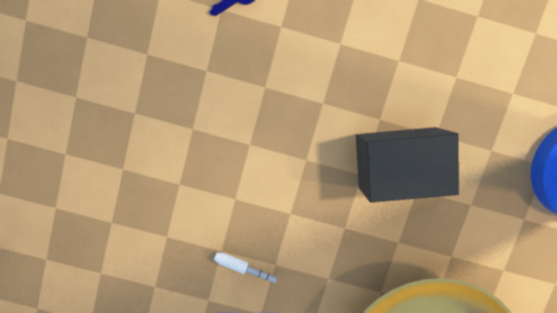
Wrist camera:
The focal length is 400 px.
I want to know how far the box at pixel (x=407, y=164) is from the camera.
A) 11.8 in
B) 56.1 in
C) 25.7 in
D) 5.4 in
A
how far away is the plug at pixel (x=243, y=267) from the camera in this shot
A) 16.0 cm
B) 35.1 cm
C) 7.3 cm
B
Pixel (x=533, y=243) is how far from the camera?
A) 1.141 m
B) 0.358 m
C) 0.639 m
B
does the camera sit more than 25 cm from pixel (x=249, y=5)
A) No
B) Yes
B
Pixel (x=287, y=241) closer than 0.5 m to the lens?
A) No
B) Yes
B
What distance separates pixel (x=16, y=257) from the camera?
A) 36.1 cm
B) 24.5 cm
A
